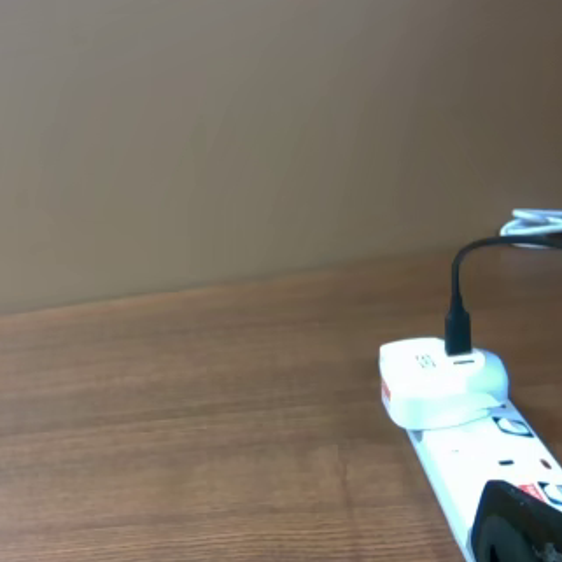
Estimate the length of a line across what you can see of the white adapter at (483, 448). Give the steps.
True span ~ 6.9 cm
Opposite edges: (427, 477), (530, 424)
Apparent span = sqrt((530 - 427)**2 + (477 - 424)**2) = 116 px
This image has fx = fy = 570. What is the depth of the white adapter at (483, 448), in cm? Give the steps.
Depth = focal length * true span / apparent span = 570 * 6.9 / 116 = 33.9 cm
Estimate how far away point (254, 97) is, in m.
0.551
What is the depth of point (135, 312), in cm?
59.9
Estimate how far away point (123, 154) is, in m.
0.574
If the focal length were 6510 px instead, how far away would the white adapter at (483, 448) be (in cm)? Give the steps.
Depth = focal length * true span / apparent span = 6510 * 6.9 / 116 = 387.2 cm
